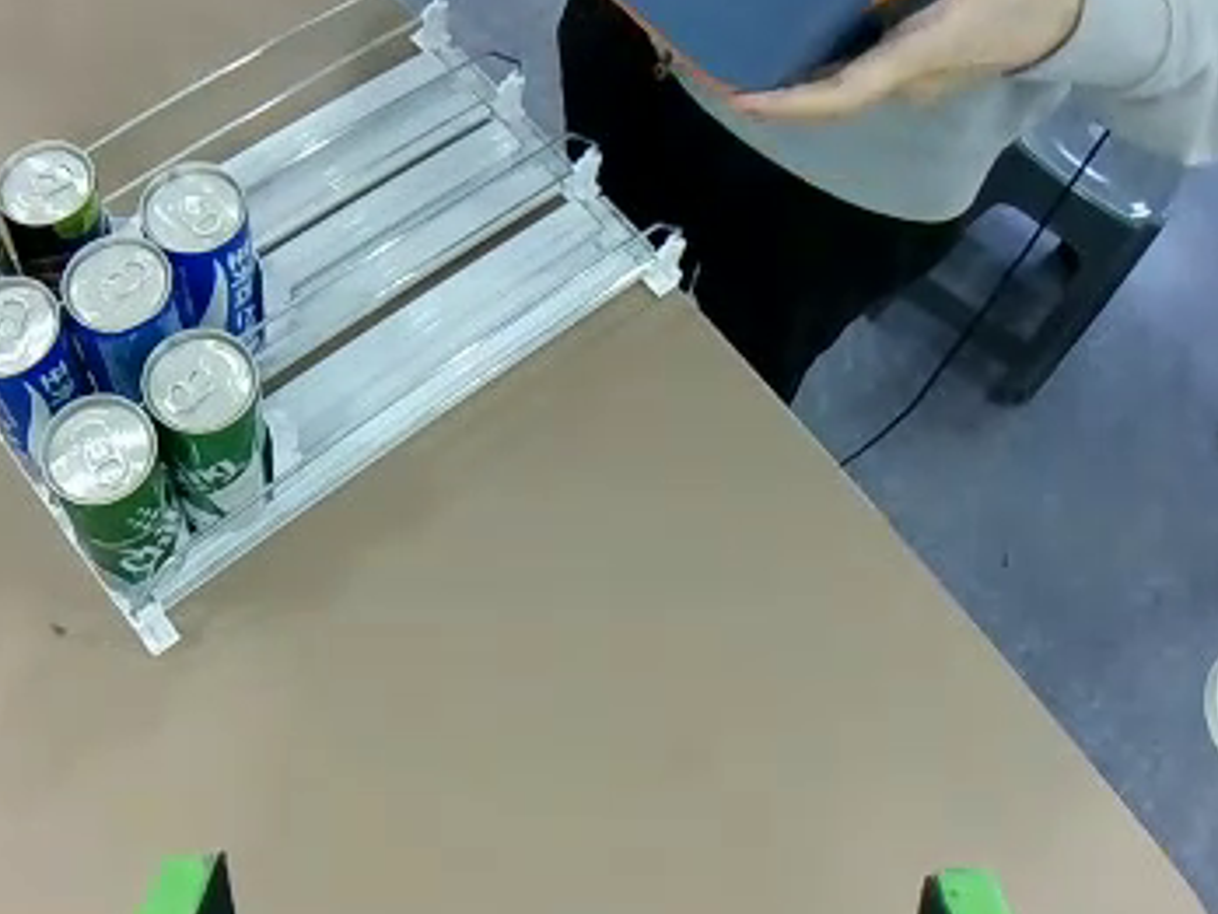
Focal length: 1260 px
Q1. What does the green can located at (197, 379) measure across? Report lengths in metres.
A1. 0.047 m

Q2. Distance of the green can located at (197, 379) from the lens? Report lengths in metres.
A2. 0.538 m

